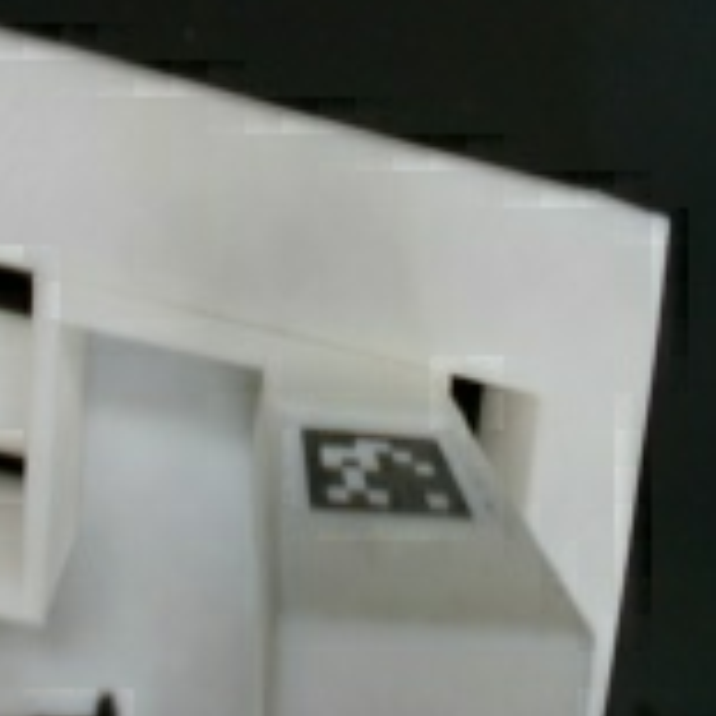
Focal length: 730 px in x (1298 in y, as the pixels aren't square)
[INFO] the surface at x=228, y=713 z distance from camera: 0.160 metres
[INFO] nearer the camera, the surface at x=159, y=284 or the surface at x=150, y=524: The surface at x=159, y=284
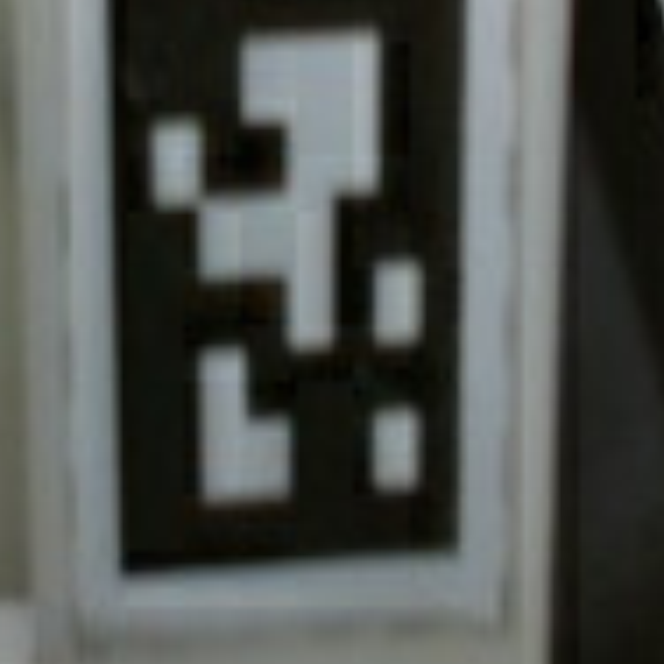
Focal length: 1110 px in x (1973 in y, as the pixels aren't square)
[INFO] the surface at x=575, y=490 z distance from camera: 0.238 metres
